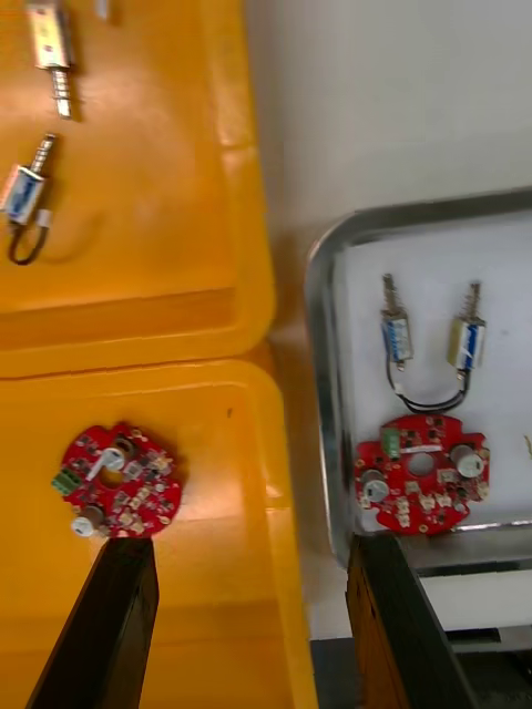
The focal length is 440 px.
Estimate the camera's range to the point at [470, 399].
28.8 cm
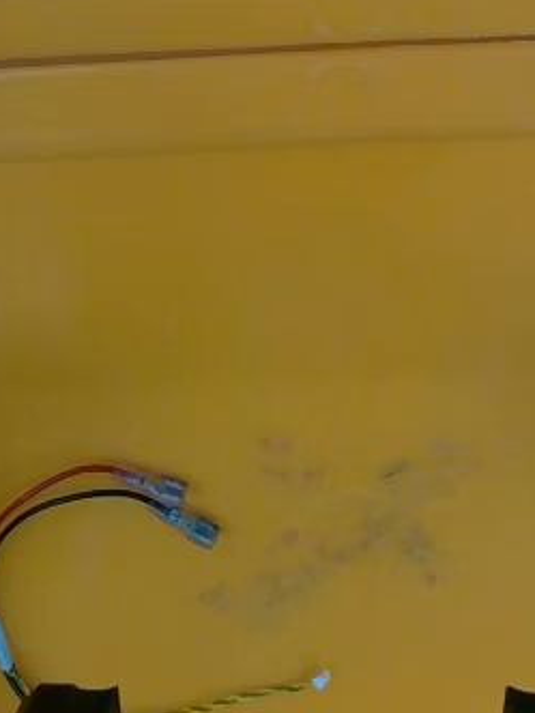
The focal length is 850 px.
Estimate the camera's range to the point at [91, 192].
20.6 cm
